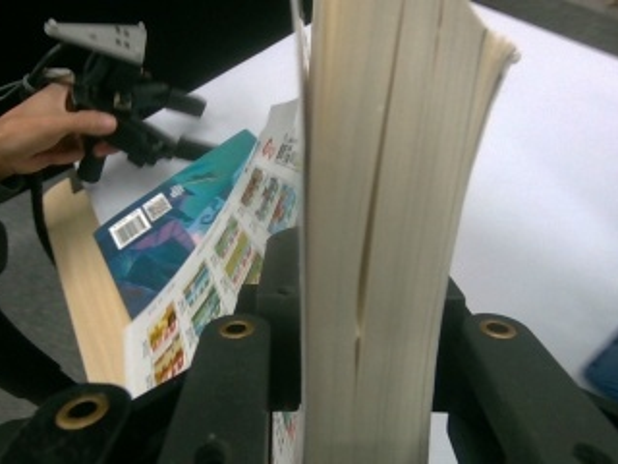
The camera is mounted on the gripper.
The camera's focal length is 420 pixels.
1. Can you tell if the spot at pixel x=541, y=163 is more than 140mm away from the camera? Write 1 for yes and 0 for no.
1
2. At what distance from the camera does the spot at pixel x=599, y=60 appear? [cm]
That's 40.9cm.
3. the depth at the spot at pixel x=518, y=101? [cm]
The depth is 40.1cm.
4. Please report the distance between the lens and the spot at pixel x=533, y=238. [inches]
12.5in, roughly.
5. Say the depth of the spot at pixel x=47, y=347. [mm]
Maybe 1143mm.
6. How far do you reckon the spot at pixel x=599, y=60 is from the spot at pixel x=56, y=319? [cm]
Roughly 134.6cm.
